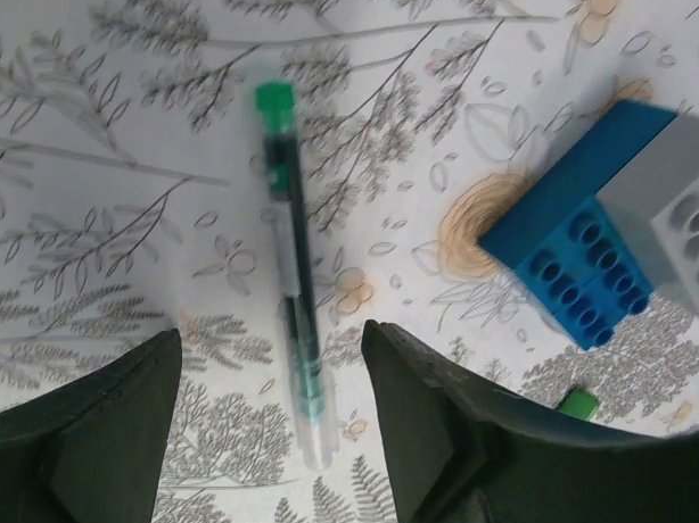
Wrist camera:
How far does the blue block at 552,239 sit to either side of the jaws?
right 3.3 inches
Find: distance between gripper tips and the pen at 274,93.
approximately 2.7 inches
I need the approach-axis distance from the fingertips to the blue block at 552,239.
approximately 0.9 inches
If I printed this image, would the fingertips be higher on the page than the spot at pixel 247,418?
yes
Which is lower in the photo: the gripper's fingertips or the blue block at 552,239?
the gripper's fingertips
